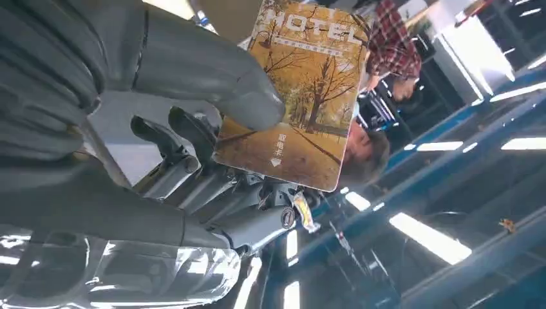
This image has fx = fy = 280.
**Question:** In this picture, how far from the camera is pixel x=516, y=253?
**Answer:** 205.4 centimetres.

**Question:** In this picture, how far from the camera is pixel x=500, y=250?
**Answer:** 207.0 centimetres.

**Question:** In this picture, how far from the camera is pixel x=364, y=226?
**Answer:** 399.3 centimetres.

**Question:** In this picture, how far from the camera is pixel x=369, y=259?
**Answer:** 209.8 centimetres.

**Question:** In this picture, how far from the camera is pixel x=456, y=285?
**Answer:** 208.8 centimetres.

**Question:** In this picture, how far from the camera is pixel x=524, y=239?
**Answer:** 204.9 centimetres.

